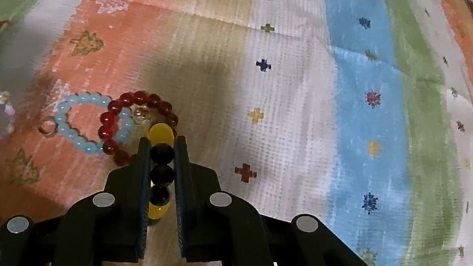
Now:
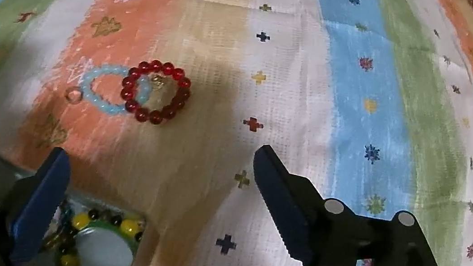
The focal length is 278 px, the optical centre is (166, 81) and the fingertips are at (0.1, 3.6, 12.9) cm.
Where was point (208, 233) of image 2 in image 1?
out of view
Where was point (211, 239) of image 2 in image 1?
out of view
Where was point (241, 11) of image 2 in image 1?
[240, 31]
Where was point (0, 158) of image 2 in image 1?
out of view
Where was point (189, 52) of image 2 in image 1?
[178, 81]
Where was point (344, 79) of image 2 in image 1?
[349, 119]
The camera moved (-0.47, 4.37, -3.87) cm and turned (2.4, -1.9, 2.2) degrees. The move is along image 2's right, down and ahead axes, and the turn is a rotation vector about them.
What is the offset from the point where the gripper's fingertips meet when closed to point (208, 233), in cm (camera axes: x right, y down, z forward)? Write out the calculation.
Same point in image 1: out of view, so can't triangulate
Depth by eye ≈ 19.0 cm
Right of the camera ≈ 3.2 cm
Down from the camera ≈ 11.7 cm
From the fingertips = (right, down, depth) − fingertips = (3.2, 11.7, 19.0) − (0.1, 3.6, 12.9) = (3.1, 8.1, 6.1) cm
Between the fingers? no
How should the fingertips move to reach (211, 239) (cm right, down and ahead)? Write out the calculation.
Same point in image 1: out of view, so can't triangulate
Depth by eye ≈ 18.7 cm
Right of the camera ≈ 3.5 cm
Down from the camera ≈ 12.1 cm
From the fingertips = (right, down, depth) − fingertips = (3.5, 12.1, 18.7) − (0.1, 3.6, 12.9) = (3.4, 8.5, 5.8) cm
Between the fingers? no
